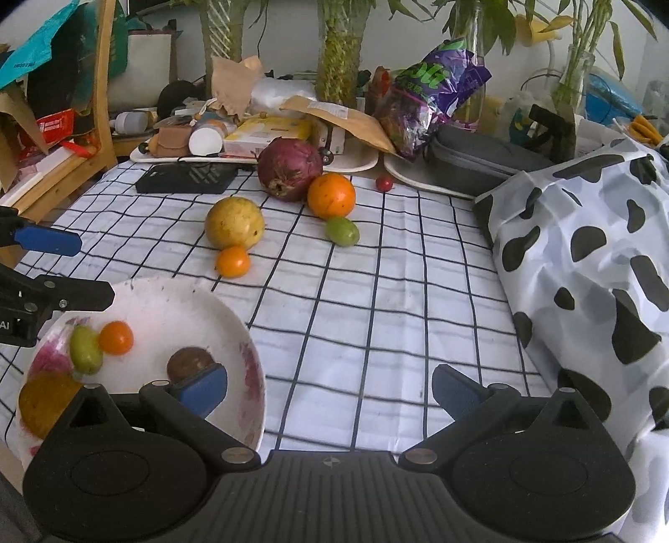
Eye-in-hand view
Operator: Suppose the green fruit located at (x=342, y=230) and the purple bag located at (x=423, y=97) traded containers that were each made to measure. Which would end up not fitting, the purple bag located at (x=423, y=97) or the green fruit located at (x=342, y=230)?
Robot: the purple bag
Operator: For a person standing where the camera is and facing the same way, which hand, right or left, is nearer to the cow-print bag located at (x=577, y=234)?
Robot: right
